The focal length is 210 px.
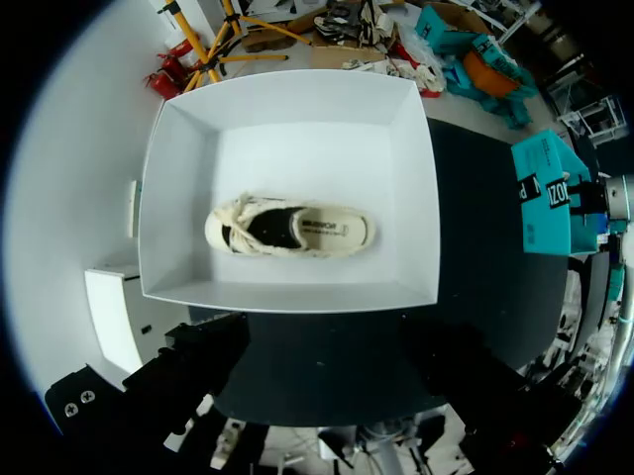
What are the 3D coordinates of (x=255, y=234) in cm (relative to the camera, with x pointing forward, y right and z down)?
(27.8, -9.4, -1.3)

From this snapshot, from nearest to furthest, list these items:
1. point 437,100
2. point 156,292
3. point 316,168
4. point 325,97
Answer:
point 156,292
point 325,97
point 316,168
point 437,100

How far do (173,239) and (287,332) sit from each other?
25.5cm

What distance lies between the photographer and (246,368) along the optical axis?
34.4 cm

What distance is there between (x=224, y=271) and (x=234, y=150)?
0.225m

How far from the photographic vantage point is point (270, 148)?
1.121 ft

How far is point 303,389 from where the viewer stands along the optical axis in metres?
0.346

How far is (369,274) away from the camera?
13.58 inches

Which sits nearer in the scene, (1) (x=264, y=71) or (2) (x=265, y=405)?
(2) (x=265, y=405)

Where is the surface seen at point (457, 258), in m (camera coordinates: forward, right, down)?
(0.349, 0.261, 0.030)

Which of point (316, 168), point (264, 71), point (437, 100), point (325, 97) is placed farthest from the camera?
point (437, 100)

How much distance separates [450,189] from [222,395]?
26.07 inches

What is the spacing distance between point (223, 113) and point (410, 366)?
599 mm

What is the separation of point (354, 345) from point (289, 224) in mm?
247

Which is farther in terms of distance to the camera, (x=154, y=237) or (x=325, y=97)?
(x=325, y=97)

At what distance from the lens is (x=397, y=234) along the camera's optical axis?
0.335 metres

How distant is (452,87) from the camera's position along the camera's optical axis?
1049mm

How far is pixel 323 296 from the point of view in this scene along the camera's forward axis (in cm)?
26.5

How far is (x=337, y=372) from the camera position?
1.136ft

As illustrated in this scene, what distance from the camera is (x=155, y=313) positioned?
1049mm

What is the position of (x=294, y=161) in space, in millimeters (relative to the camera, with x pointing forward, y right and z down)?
(342, -49, -142)

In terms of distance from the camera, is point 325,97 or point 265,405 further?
point 265,405

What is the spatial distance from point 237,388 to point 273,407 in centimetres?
9.0
